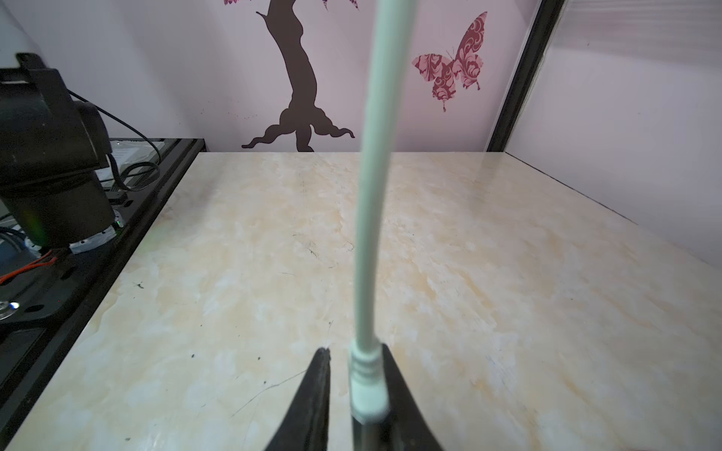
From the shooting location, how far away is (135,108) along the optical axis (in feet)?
1.599

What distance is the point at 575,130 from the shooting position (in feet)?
1.717

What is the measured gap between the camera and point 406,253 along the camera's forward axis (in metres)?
0.300

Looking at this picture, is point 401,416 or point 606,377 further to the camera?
point 606,377

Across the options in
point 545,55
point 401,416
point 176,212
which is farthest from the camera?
point 545,55

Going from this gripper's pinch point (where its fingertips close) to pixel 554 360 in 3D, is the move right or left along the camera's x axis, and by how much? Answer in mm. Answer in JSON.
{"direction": "right", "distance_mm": 169}

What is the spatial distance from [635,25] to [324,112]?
568mm

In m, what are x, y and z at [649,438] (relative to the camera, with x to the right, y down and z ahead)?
(0.201, 0.142, 0.171)

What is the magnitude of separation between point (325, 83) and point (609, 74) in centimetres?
53.8

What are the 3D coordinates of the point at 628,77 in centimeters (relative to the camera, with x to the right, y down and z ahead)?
(48.8, -22.2, 44.3)

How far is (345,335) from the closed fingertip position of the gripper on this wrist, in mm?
125

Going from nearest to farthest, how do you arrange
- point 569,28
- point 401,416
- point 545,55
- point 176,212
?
point 401,416
point 176,212
point 569,28
point 545,55

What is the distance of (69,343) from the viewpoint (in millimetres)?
189

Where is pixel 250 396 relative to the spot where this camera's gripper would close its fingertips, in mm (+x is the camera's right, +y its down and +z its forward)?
(-66, 64, 75)

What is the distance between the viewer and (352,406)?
7.4 centimetres

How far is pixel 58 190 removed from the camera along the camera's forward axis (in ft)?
0.713

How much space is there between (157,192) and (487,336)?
1.411 ft

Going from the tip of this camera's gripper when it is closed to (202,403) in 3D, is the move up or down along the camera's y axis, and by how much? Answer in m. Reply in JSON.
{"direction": "down", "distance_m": 0.065}

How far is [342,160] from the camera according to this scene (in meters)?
0.510

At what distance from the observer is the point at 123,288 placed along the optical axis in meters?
0.228

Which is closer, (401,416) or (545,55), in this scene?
(401,416)

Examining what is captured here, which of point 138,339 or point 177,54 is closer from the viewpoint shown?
point 138,339

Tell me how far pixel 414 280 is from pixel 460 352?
0.245 ft

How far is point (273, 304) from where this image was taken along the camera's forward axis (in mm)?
229

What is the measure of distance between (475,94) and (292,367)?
2.210 feet

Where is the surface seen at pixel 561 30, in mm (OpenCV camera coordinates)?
(452, -365, 540)

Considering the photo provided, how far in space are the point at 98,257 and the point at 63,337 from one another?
0.244ft
